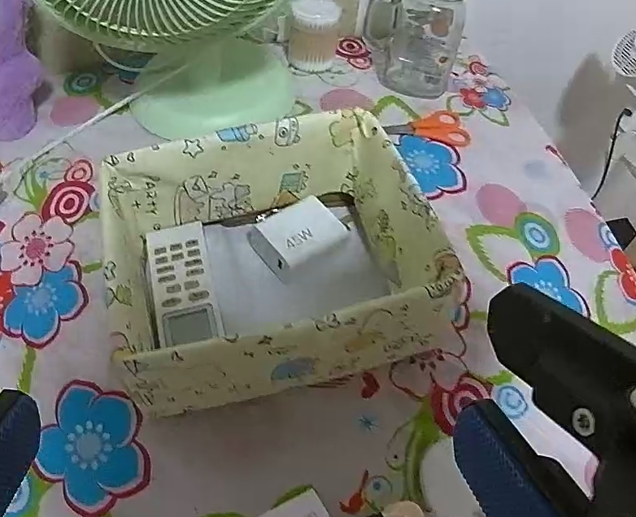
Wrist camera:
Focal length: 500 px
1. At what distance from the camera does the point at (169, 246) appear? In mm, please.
350 mm or so.
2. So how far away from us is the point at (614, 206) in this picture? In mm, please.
Somewhere near 1268 mm.
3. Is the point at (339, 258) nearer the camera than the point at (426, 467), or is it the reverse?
The closer one is the point at (426, 467).
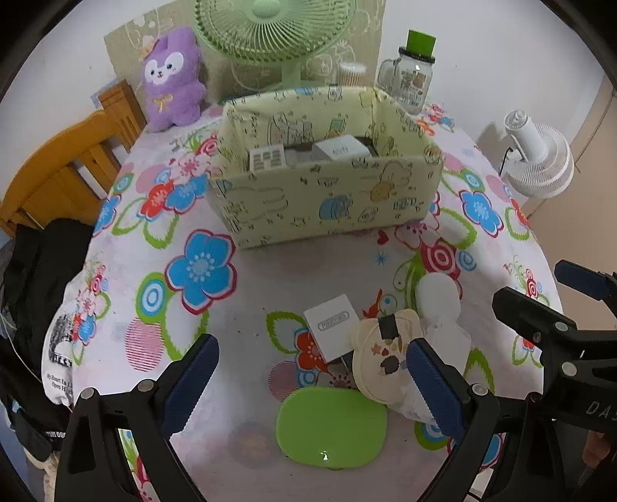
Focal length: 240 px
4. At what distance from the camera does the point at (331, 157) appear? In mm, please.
247 mm or so.
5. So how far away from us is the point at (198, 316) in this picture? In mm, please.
Somewhere near 206 mm.
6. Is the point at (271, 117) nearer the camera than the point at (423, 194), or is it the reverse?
The closer one is the point at (423, 194).
